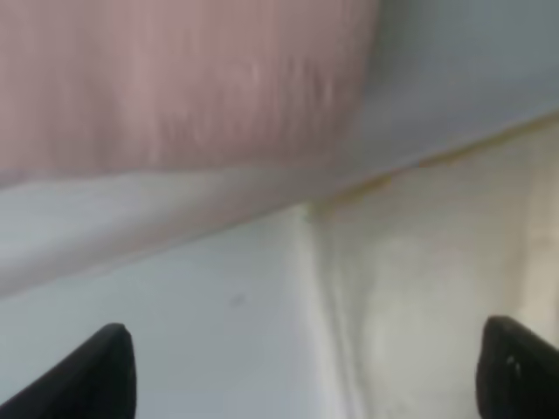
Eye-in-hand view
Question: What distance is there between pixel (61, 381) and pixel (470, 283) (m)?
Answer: They're about 0.141 m apart.

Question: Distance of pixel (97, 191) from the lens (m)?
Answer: Close to 0.133 m.

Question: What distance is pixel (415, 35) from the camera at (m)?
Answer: Pixel (415, 35) sits about 0.139 m away.

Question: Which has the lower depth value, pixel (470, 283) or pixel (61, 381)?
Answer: Should be pixel (61, 381).

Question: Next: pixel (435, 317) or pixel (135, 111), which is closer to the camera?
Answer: Pixel (135, 111) is nearer the lens.

